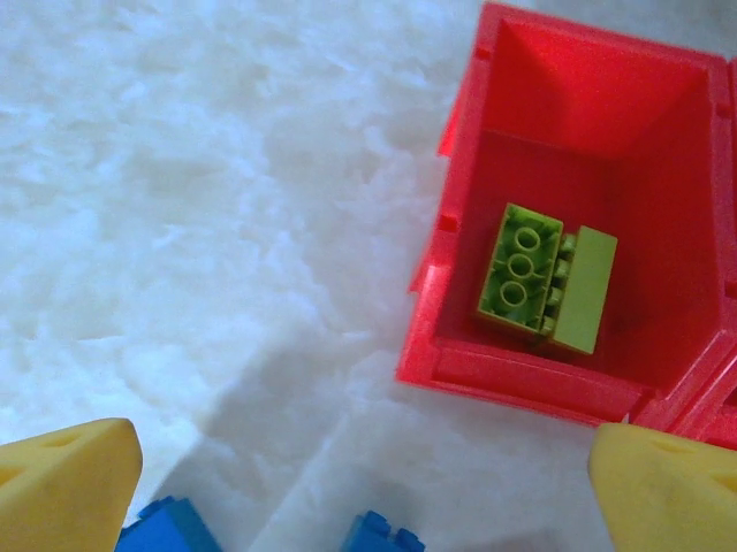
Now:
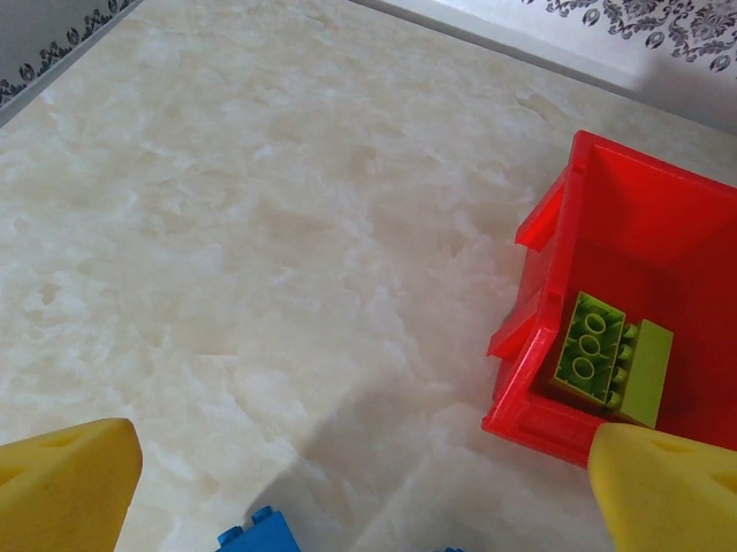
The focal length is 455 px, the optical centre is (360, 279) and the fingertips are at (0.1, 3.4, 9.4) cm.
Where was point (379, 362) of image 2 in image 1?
[285, 318]
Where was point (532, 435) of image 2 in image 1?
[449, 382]
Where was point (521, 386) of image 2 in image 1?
[424, 332]
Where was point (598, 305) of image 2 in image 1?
[531, 216]
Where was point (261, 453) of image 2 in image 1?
[160, 438]
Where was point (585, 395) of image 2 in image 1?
[515, 324]
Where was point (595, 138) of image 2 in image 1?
[506, 11]
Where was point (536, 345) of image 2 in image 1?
[430, 285]
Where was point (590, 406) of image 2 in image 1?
[520, 337]
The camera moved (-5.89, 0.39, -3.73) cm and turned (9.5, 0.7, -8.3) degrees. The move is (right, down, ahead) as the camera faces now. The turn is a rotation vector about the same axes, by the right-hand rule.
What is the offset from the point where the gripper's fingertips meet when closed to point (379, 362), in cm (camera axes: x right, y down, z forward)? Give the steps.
Same point in image 1: (285, 318)
Lens distortion: small
Without the rotation = (285, 318) rotated by (-9.5, -0.7, 8.3) degrees = (267, 384)
Disparity in x = 267 - 379 = -112 px
Pixels from centre = 267 - 360 = -93 px
Depth = (focal length × move right - pixels from centre × move ahead) / disparity = (455 × (-5.89) - (-93) × (-3.73)) / (-112) = (-2679.95 - 346.89) / (-112) = -3026.84 / (-112) = 27.0 cm
Right of the camera = (x - centre x) × depth / focal length = (379 - 360) × 27.0 / 455 = 1.1 cm
Down from the camera = (y - centre y) × depth / focal length = (362 - 279) × 27.0 / 455 = 4.9 cm
Offset = (right, down, depth) - fingertips = (1.1, 4.9, 27.0) - (0.1, 3.4, 9.4) = (1.0, 1.5, 17.6) cm
If I closed now, would that point be between the fingertips? no
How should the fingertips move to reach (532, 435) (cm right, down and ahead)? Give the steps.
Same point in image 1: (449, 382)
Lens distortion: small
Without the rotation = (449, 382) rotated by (-9.5, -0.7, 8.3) degrees = (426, 477)
Disparity in x = 426 - 532 = -106 px
Pixels from centre = 426 - 360 = 66 px
Depth = (focal length × move right - pixels from centre × move ahead) / disparity = (455 × (-5.89) - 66 × (-3.73)) / (-106) = (-2679.95 - (-246.18)) / (-106) = -2433.77 / (-106) = 23.0 cm
Right of the camera = (x - centre x) × depth / focal length = (532 - 360) × 23.0 / 455 = 8.7 cm
Down from the camera = (y - centre y) × depth / focal length = (435 - 279) × 23.0 / 455 = 7.9 cm
Offset = (right, down, depth) - fingertips = (8.7, 7.9, 23.0) - (0.1, 3.4, 9.4) = (8.6, 4.5, 13.6) cm
If I closed now, would that point be between the fingertips? no
